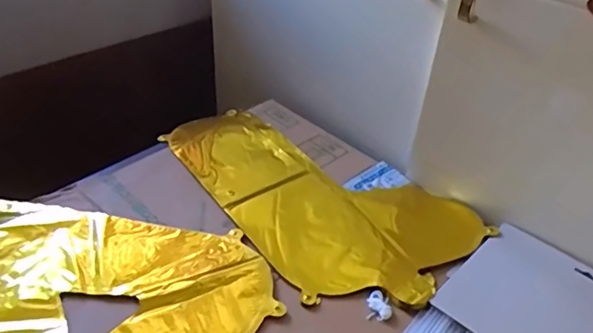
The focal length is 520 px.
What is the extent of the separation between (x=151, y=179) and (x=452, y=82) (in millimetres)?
394

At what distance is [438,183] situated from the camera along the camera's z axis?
66.3 cm

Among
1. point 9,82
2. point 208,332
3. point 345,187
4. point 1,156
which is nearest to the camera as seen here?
point 208,332

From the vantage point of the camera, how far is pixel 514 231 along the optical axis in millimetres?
601

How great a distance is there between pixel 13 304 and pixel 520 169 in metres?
0.57

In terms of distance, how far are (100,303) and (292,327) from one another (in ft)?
0.61

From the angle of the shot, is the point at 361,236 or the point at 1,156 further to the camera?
the point at 1,156

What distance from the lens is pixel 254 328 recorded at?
1.603ft

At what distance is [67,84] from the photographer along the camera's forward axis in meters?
1.04

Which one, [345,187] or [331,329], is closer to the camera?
[331,329]

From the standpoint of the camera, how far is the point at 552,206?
63.7 cm

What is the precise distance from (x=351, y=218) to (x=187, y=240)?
0.19m

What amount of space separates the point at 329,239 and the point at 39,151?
2.644 feet

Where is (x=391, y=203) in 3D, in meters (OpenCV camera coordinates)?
(0.119, 0.046, 0.654)

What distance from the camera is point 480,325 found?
50.3cm

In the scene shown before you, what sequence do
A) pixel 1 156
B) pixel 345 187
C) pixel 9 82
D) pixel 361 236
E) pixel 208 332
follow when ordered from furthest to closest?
pixel 1 156 > pixel 9 82 > pixel 345 187 > pixel 361 236 > pixel 208 332

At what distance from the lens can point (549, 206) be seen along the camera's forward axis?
2.093 ft

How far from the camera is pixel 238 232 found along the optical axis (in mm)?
576

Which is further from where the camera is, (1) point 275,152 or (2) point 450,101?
(1) point 275,152

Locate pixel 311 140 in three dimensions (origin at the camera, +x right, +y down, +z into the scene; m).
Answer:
(0.021, -0.037, 0.735)

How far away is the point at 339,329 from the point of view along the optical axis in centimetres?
49.4

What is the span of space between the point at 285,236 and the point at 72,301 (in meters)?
0.22

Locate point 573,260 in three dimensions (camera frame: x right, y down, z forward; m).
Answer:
(0.300, 0.103, 0.566)
